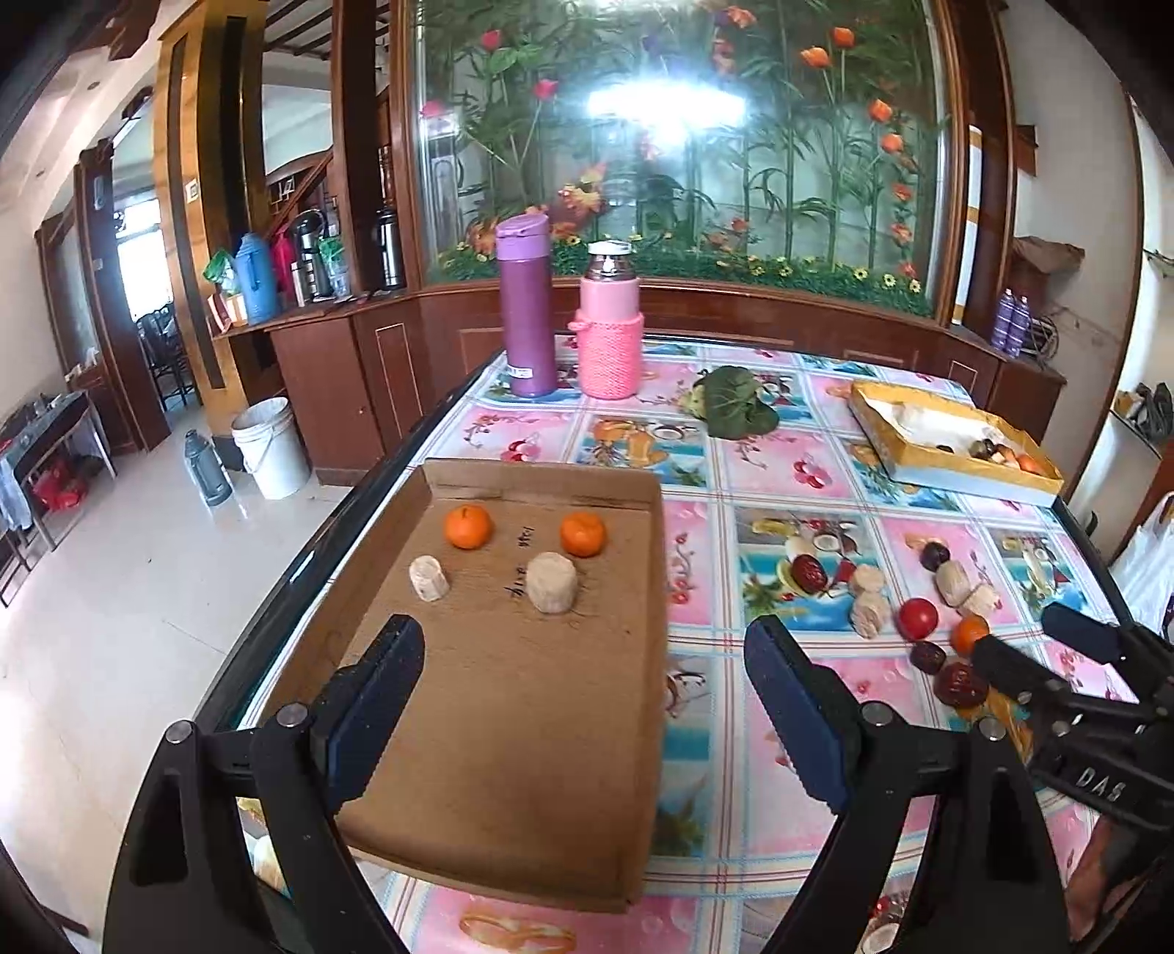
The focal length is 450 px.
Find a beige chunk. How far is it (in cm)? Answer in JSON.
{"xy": [552, 577], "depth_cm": 27.1}
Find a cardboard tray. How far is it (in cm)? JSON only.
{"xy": [515, 783], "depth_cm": 19.5}
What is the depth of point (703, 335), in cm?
130.3
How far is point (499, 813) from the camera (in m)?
0.181
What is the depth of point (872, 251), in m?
1.103
